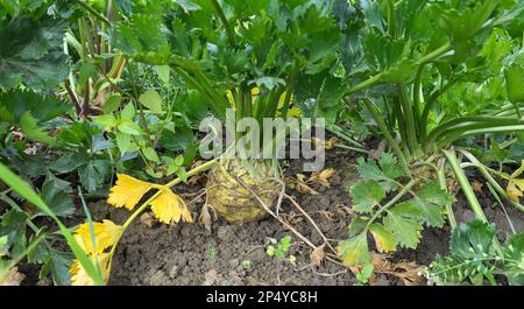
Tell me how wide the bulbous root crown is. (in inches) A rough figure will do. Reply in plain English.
Just about 4 in.
